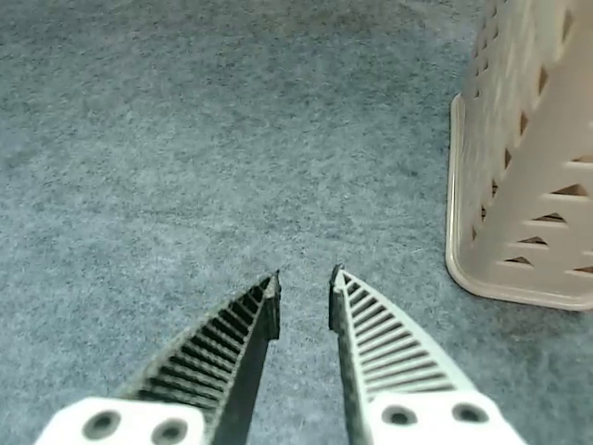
**what depth is pixel (433, 334) at**
18.9cm or so.

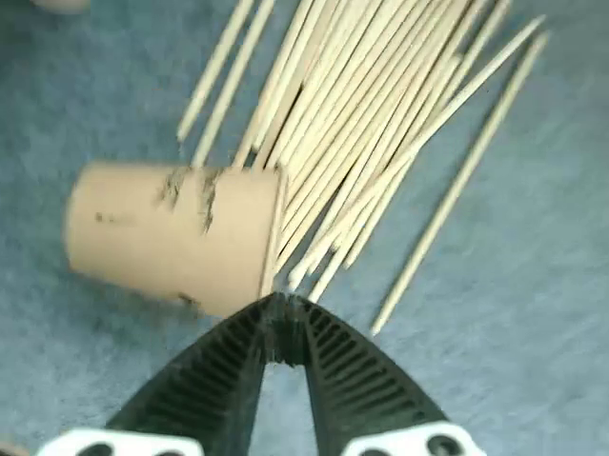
**what depth is pixel (197, 333) at**
25.3cm or so.

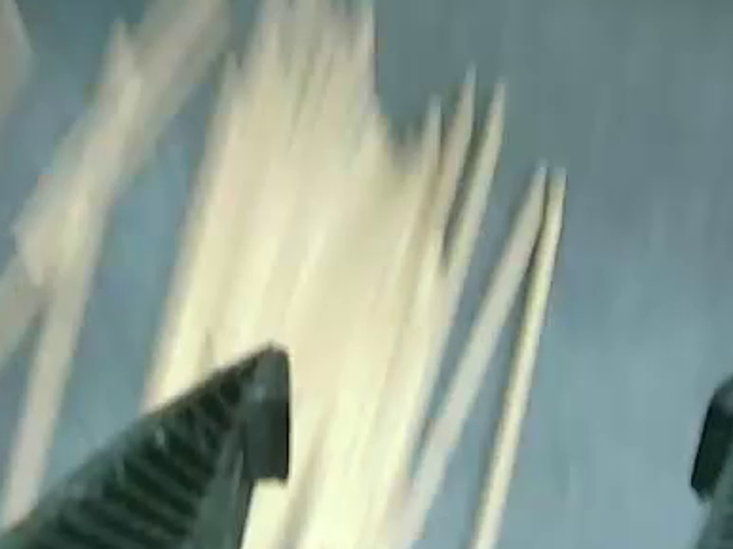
**what depth is pixel (103, 213) at**
29.9cm or so.

